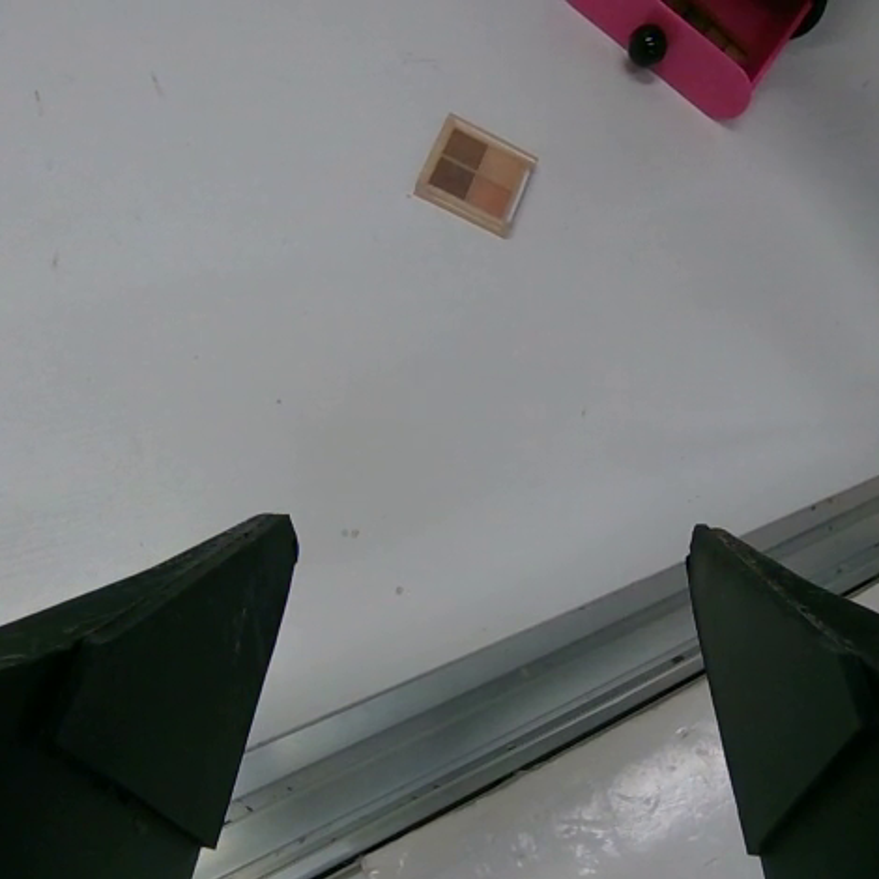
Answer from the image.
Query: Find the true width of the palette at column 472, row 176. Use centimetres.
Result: 6.6 centimetres
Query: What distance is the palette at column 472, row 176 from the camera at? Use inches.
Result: 19.2 inches
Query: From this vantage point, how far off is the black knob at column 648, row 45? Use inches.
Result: 21.4 inches
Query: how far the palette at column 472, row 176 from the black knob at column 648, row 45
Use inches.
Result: 7.3 inches
